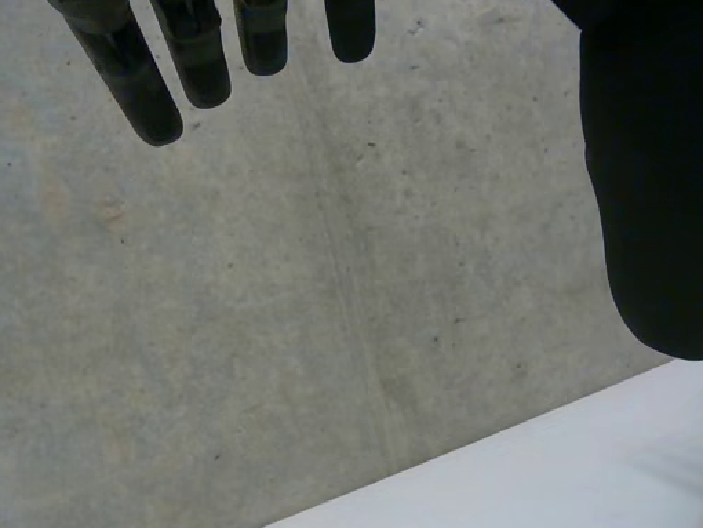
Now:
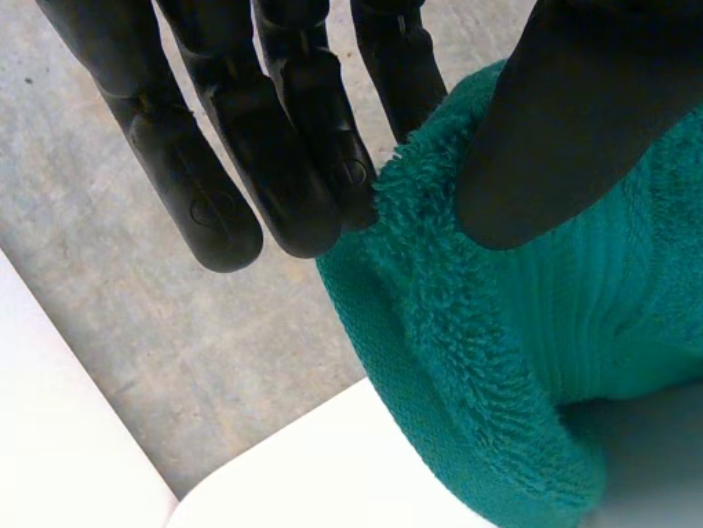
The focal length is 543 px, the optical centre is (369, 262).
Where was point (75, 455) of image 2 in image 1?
out of view
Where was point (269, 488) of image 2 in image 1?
out of view
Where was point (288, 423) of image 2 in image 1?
out of view
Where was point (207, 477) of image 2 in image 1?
out of view
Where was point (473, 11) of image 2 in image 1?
[347, 259]
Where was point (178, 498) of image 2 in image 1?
out of view
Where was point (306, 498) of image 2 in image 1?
out of view
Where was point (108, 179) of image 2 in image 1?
out of view
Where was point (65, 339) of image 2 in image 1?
out of view
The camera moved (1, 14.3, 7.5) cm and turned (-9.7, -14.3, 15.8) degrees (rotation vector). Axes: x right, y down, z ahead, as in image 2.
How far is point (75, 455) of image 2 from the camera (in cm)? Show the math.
In image 1: out of view, so can't triangulate
Depth by eye ≈ 50.4 cm
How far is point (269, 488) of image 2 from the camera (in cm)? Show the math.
In image 1: out of view, so can't triangulate
Depth by eye ≈ 48.8 cm
